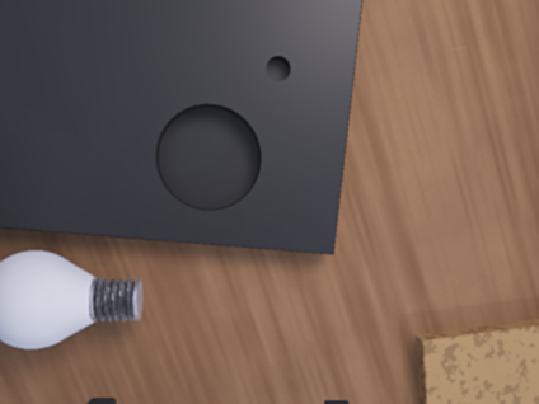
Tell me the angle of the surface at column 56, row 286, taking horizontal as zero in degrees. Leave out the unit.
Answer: 44
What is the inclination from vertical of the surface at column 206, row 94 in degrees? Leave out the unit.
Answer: 90
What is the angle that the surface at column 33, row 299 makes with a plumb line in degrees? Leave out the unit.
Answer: 68
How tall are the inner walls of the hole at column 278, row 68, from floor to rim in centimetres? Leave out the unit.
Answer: 0.6
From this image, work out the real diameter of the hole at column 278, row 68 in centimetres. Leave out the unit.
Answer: 0.9
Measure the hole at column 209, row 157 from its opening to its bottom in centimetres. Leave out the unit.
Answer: 0.9
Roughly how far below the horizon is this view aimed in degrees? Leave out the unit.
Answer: 83
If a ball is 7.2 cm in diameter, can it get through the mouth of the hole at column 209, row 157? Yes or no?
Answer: no
